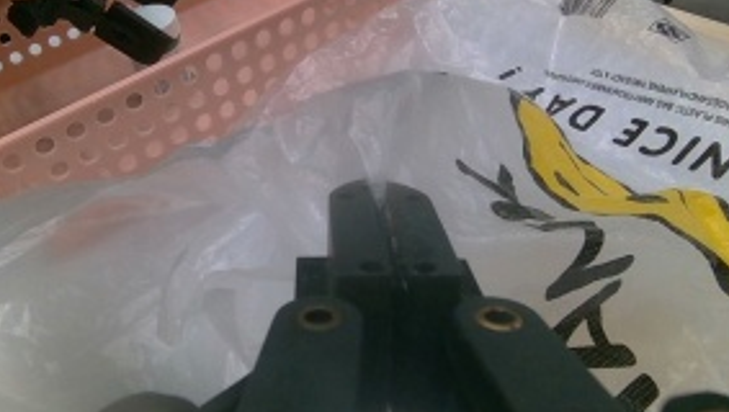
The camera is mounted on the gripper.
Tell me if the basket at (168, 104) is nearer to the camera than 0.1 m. no
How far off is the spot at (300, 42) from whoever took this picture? 0.307 m
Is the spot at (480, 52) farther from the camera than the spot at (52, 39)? no
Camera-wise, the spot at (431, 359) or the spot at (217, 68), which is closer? the spot at (431, 359)
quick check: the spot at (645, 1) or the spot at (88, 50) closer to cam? the spot at (645, 1)
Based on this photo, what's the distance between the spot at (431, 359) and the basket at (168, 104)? 0.233 m
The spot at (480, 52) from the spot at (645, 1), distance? 0.083 m
